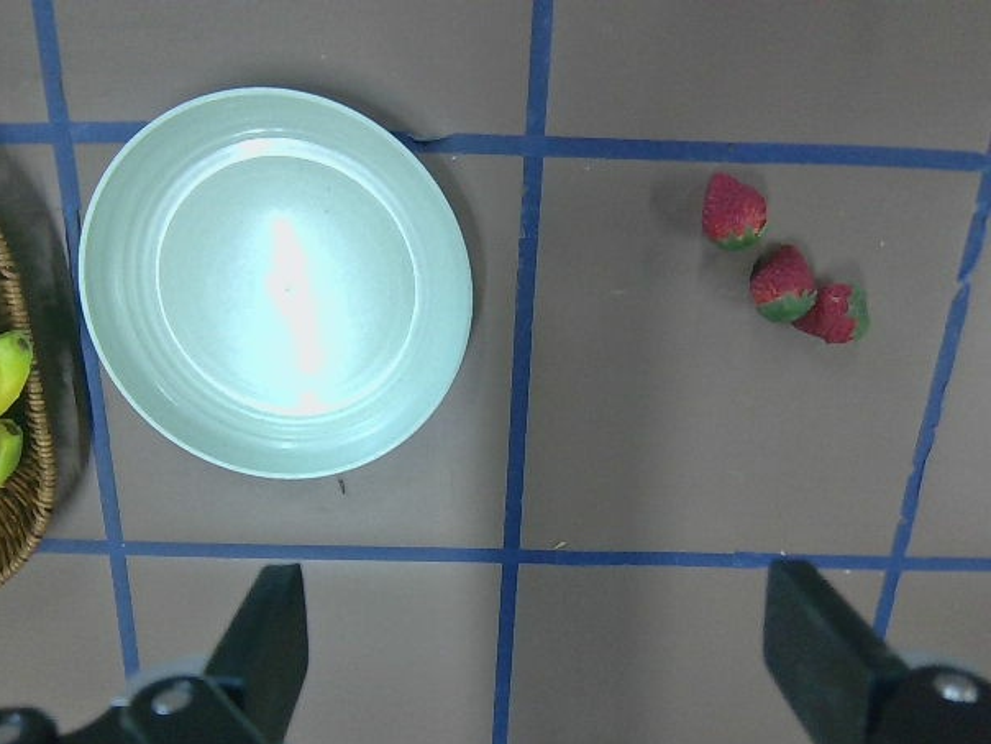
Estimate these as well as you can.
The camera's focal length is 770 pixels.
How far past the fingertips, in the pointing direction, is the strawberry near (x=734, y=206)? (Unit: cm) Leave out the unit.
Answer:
24.1
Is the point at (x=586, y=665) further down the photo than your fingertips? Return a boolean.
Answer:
True
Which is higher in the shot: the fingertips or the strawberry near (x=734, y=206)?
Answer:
The strawberry near (x=734, y=206)
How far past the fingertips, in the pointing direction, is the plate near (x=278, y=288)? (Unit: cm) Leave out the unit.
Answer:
25.5
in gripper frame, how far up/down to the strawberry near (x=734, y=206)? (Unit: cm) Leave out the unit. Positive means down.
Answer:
-8.2
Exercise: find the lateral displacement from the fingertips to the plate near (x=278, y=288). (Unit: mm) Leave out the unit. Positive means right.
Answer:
-123
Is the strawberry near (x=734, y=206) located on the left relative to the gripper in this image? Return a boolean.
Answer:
False
